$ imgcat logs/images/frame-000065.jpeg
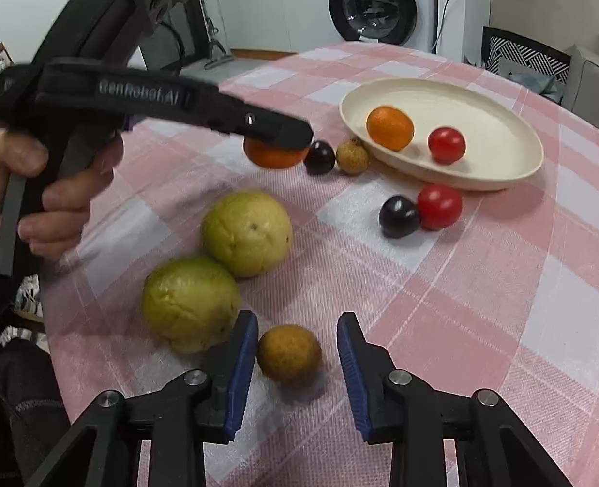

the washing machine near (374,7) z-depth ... 120.6 centimeters.
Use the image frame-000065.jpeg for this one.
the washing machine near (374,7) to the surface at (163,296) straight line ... 177.6 centimeters.
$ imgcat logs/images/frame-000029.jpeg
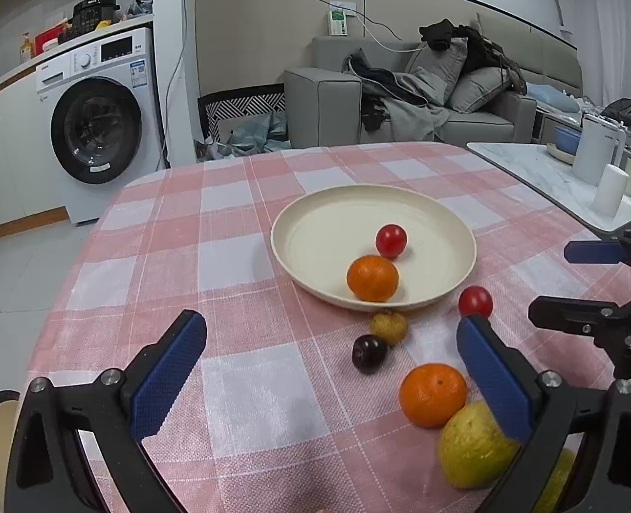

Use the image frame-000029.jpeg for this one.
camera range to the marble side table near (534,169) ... 86.6 centimeters.
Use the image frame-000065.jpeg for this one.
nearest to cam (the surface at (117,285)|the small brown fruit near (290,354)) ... The small brown fruit near (290,354).
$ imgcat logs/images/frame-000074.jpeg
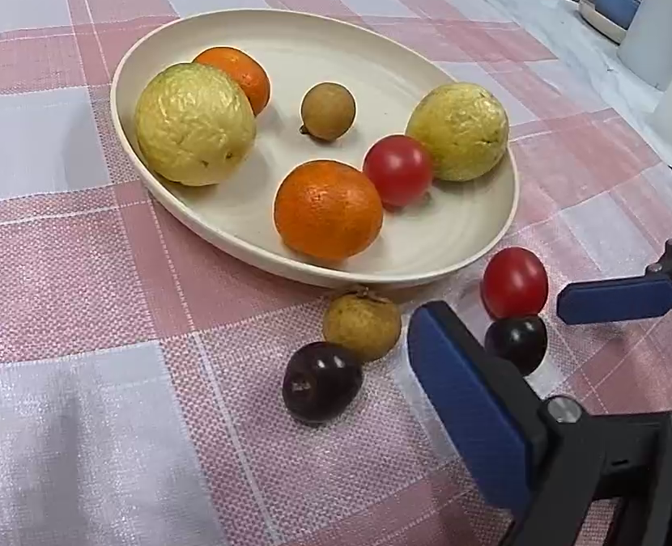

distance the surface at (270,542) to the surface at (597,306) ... 18.8 centimeters.
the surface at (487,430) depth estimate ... 9.0 centimeters.
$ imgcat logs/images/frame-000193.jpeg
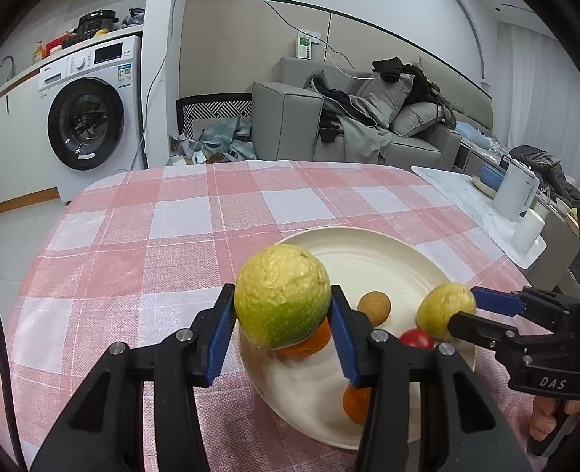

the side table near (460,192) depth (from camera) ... 85.8 centimeters.
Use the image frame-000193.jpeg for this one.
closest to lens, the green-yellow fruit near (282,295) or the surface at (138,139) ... The green-yellow fruit near (282,295).
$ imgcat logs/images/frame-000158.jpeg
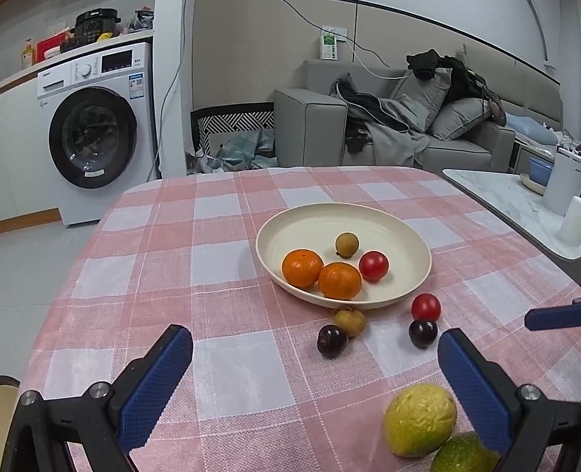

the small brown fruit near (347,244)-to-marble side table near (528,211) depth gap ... 45.0 centimeters.
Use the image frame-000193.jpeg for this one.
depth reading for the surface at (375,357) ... 7.0 centimeters.
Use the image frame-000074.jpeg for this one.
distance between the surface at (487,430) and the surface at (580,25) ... 138.9 centimeters.
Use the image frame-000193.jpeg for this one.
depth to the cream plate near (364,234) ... 27.1 centimeters.
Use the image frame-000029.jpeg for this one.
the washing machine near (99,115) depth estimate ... 112.6 centimeters.
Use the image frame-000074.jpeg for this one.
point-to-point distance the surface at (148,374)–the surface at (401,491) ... 10.8 centimeters.
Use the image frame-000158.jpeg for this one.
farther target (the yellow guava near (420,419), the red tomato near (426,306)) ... The red tomato.
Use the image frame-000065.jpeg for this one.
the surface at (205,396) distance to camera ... 7.3 centimeters.
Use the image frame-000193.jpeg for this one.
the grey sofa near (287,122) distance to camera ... 115.7 centimeters.
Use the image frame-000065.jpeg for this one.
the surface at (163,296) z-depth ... 12.2 centimeters.
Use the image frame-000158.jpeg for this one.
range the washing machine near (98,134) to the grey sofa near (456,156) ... 212.8 centimeters.
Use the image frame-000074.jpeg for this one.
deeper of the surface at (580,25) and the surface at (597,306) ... The surface at (580,25).
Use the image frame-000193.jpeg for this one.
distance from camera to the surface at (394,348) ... 6.9 centimeters.
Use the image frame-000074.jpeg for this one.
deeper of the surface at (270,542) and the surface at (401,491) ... The surface at (401,491).
